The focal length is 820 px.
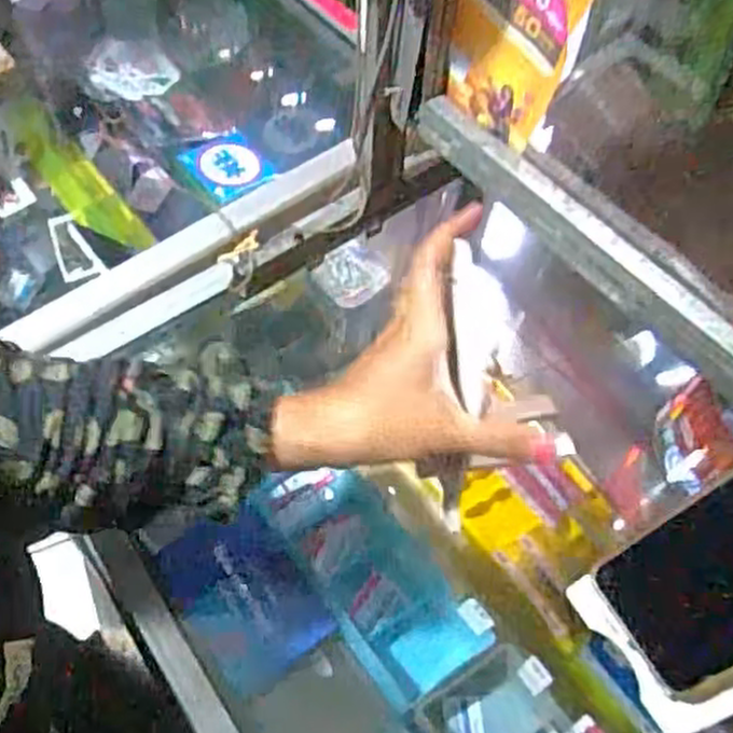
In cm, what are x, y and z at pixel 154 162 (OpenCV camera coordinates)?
(-28.6, -27.5, 106.5)

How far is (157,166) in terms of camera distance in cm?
106.0

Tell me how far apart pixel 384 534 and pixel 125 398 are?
1.125ft

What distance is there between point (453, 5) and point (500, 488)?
541mm

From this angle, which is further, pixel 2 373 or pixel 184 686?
pixel 184 686

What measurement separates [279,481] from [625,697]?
37.0 centimetres

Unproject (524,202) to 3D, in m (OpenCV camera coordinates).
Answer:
(0.093, -0.100, 0.507)

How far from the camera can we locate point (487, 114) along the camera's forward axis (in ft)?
1.70

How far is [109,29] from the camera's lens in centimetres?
121.3

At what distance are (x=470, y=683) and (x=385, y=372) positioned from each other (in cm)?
32.2

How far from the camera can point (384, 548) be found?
684 mm

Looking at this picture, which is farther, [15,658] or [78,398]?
[78,398]

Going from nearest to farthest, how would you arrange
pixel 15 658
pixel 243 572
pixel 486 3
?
pixel 15 658 → pixel 486 3 → pixel 243 572

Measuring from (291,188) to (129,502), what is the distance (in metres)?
0.35

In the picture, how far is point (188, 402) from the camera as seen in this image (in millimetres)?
403

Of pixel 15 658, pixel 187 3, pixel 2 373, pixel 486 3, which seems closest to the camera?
pixel 15 658

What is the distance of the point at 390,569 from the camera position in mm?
679

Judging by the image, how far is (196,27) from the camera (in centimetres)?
119.6

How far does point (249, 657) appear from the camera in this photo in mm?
618

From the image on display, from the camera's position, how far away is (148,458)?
0.40m

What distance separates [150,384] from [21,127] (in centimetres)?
65.5

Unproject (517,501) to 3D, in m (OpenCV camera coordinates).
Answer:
(0.151, 0.138, 0.884)
